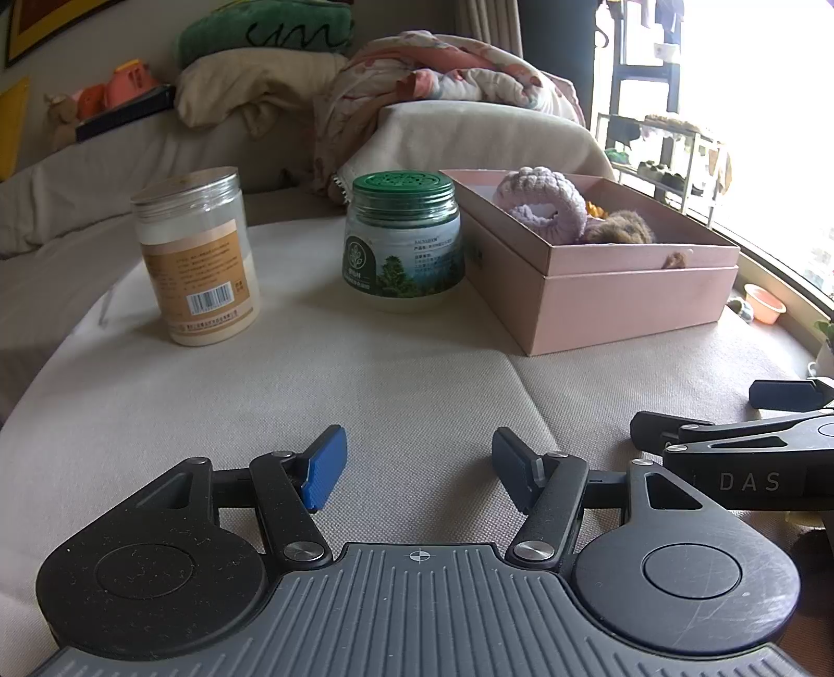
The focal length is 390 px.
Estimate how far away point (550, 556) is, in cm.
5.9
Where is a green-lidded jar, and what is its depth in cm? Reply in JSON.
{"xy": [405, 239], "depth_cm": 21.9}
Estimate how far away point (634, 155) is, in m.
2.256
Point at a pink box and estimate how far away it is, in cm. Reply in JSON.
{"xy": [625, 308], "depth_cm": 21.6}
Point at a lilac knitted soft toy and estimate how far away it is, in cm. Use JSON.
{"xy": [541, 200], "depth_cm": 27.7}
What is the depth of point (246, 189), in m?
0.872
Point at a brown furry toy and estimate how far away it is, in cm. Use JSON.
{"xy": [620, 229], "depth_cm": 22.6}
